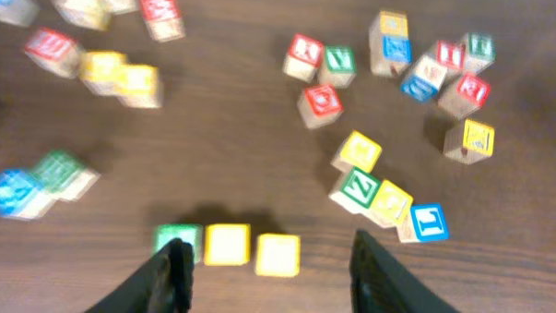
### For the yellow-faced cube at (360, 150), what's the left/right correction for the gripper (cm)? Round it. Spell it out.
right nine centimetres

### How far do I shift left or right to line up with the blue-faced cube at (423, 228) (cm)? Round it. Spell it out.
right fourteen centimetres

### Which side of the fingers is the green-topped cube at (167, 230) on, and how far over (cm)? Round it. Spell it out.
left eight centimetres

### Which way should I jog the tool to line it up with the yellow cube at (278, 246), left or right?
right

